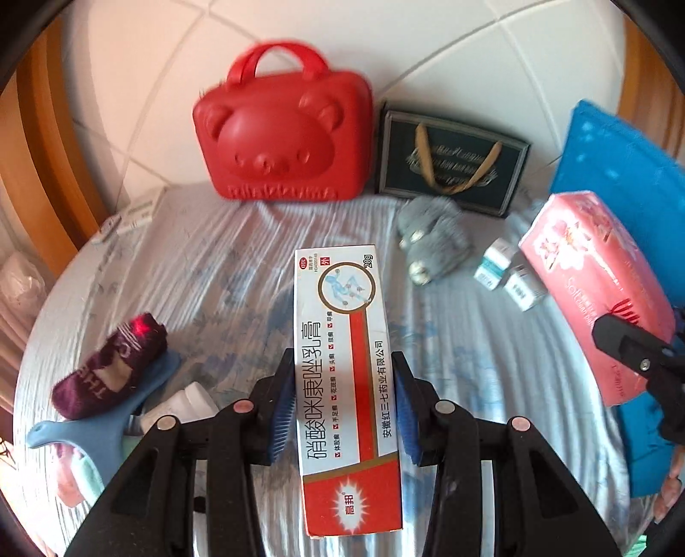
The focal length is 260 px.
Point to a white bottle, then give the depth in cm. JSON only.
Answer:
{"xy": [180, 407], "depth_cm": 18.7}

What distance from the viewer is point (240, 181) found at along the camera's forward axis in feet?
1.309

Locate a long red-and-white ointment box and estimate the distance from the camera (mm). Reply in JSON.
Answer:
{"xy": [344, 369], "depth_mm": 95}

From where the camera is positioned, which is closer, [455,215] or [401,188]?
[455,215]

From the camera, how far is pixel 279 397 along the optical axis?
0.258ft

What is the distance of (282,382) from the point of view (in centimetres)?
8.6

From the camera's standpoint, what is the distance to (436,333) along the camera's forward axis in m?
0.288

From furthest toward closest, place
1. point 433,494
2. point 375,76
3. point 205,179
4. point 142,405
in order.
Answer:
1. point 205,179
2. point 375,76
3. point 142,405
4. point 433,494

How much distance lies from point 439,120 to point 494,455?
43.7 cm

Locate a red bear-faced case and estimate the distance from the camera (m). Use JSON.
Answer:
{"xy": [278, 133], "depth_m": 0.316}

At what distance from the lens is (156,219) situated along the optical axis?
1.422 ft

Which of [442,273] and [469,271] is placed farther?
[469,271]

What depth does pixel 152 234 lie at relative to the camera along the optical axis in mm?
405

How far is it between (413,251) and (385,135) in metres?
0.208

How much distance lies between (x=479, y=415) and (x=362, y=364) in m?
0.210

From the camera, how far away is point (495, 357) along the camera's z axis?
0.265m

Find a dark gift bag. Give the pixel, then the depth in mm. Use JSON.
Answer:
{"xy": [453, 163], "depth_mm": 384}

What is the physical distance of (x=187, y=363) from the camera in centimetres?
25.6

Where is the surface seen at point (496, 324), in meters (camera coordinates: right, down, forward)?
(0.196, 0.044, 0.294)

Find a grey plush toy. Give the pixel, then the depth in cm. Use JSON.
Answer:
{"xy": [432, 240], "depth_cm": 31.5}

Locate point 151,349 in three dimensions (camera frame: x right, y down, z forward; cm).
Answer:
(-18.6, 5.8, 20.2)

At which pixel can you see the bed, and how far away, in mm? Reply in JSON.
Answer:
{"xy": [239, 274], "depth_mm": 344}
